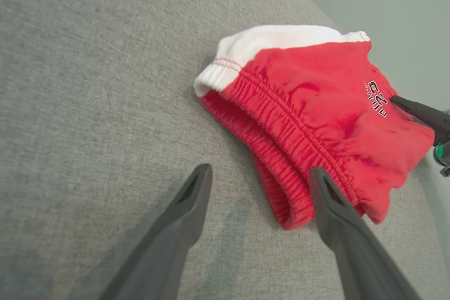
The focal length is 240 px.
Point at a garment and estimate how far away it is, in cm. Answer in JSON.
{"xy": [291, 87], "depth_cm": 12.7}
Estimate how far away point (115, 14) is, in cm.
10.8
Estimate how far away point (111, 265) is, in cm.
8.2
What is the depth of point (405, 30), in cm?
66.0
